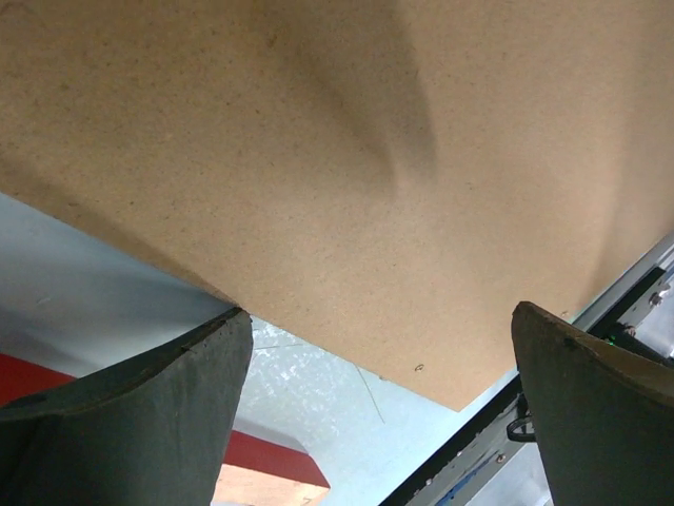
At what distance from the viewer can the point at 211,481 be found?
0.397 feet

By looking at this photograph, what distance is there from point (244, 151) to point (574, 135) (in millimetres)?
156

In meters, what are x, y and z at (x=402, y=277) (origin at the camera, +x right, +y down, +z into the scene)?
(0.027, 0.010, 0.185)

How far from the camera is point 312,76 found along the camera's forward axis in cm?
11.9

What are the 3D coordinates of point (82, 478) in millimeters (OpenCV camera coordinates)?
(-38, 34, 71)

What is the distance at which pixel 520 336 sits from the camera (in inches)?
5.21

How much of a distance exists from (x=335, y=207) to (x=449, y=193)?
2.07 inches

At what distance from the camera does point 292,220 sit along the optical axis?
5.51 inches

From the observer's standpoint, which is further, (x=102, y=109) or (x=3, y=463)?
(x=102, y=109)

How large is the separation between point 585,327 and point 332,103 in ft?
1.138

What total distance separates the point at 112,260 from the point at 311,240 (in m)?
0.056

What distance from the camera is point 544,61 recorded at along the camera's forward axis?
0.162 metres

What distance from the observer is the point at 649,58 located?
0.196 metres

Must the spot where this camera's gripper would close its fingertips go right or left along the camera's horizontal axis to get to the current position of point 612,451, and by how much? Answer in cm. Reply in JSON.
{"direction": "right", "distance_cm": 3.7}

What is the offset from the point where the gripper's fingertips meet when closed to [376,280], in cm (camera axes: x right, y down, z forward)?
(0.2, -0.8, 2.8)

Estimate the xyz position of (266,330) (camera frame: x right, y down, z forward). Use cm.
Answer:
(-2.4, 2.7, 16.4)

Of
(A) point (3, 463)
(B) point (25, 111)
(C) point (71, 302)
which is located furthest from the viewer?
(C) point (71, 302)

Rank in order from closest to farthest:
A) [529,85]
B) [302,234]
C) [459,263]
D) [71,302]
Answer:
[71,302] < [302,234] < [529,85] < [459,263]

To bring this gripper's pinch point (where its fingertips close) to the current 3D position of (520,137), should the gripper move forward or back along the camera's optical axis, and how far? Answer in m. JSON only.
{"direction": "forward", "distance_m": 0.030}

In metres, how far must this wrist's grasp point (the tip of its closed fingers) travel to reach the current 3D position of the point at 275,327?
0.040

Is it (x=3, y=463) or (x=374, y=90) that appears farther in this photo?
(x=374, y=90)

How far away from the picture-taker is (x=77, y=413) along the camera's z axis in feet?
0.229

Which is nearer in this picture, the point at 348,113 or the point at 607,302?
the point at 348,113

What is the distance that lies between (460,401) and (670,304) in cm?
38.4

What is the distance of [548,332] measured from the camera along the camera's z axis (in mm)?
110

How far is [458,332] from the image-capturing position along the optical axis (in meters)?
0.238

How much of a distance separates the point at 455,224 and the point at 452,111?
1.97 inches
